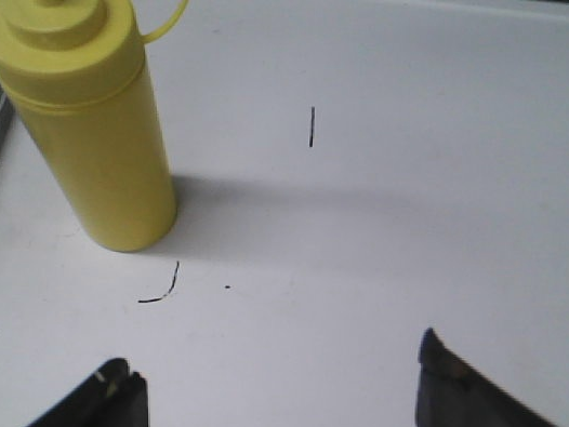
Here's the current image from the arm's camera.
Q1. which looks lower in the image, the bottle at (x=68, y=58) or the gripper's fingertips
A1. the gripper's fingertips

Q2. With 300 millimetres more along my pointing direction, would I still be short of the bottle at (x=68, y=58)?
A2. no

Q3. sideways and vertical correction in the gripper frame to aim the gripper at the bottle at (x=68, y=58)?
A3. 81 millimetres left; 66 millimetres up

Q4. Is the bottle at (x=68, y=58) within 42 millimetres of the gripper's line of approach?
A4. no

